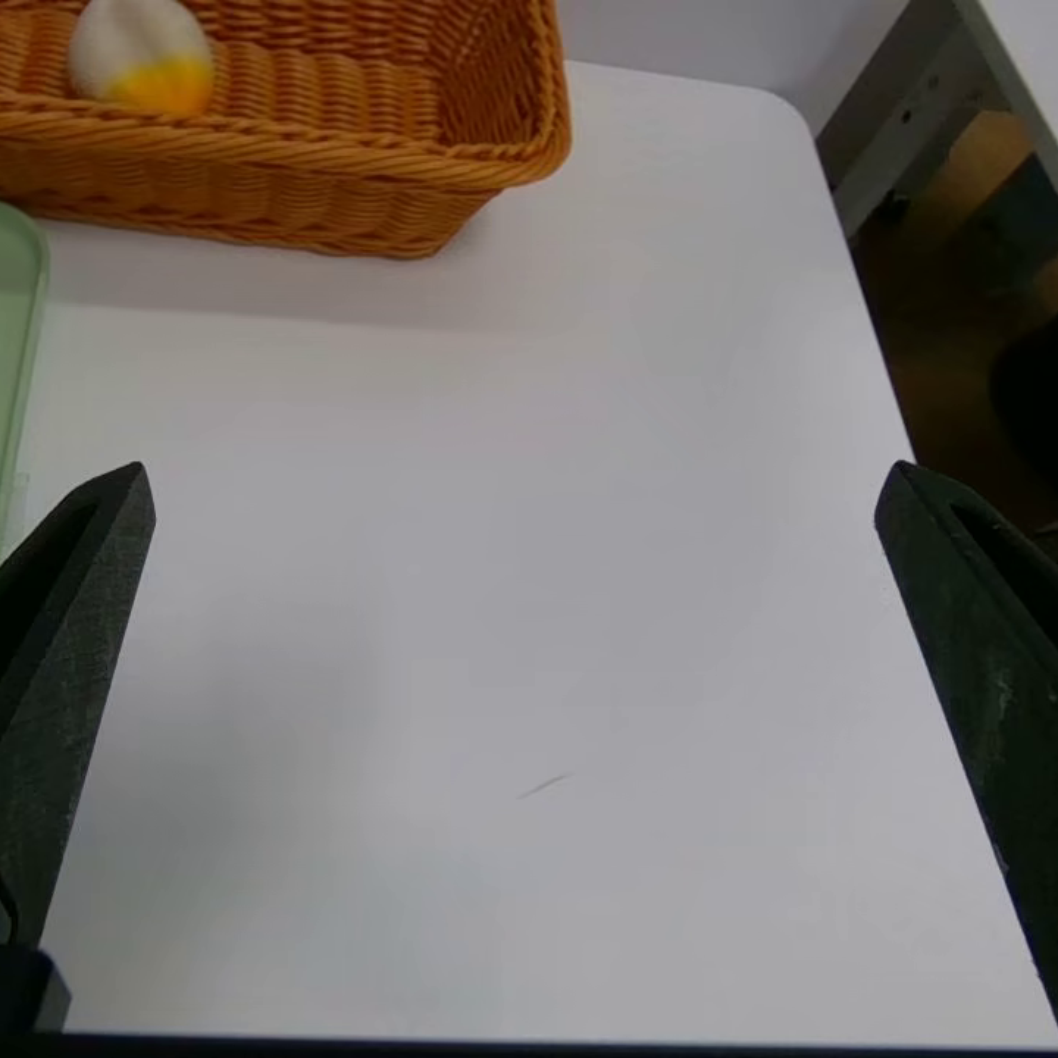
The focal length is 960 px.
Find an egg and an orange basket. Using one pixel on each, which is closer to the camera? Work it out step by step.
Egg: at (137, 46), depth ≈ 40.4 cm
Orange basket: at (393, 112), depth ≈ 47.9 cm
Depths: 40.4 < 47.9
Answer: egg
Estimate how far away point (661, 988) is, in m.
0.32
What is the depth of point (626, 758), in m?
0.35
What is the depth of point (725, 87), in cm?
55.7
